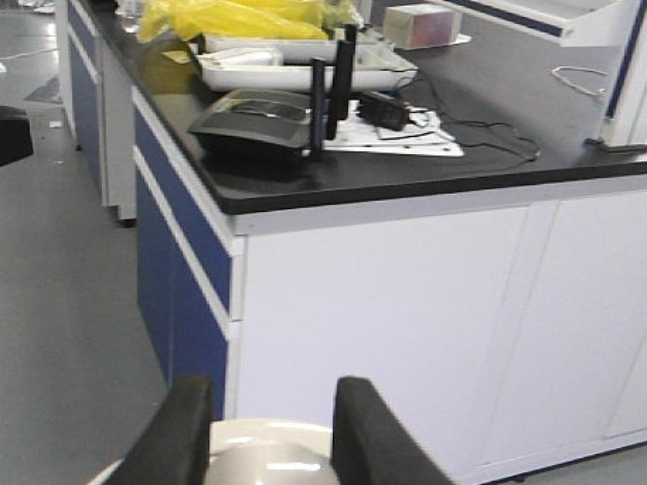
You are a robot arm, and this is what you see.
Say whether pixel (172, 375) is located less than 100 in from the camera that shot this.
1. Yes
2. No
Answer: 1
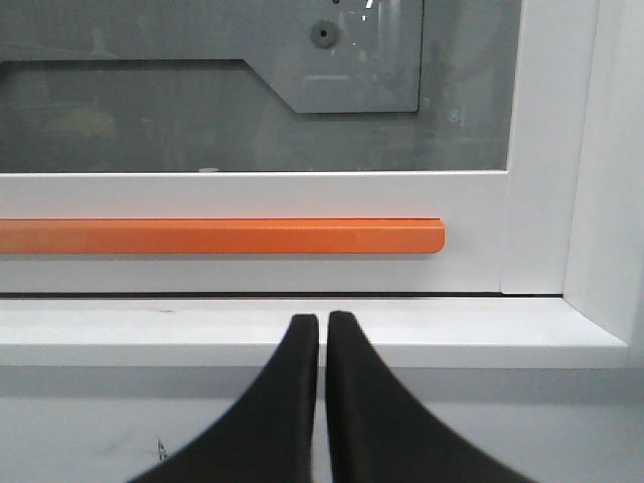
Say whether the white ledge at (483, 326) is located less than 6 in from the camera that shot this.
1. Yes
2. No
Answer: 2
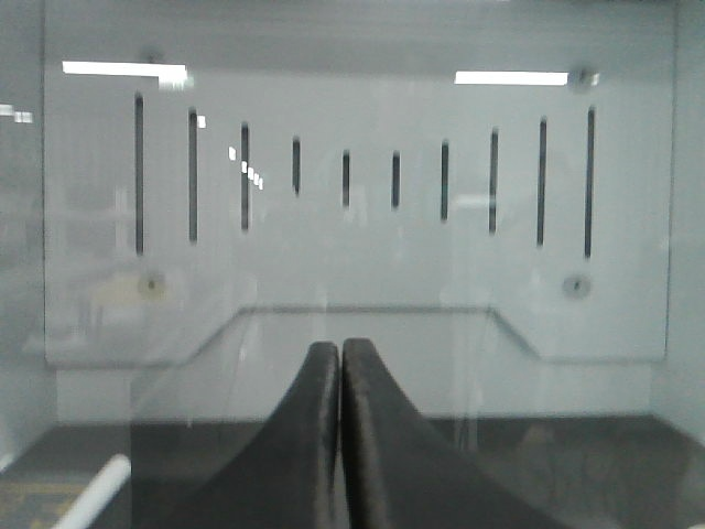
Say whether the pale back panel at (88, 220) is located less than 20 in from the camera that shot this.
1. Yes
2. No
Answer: 2
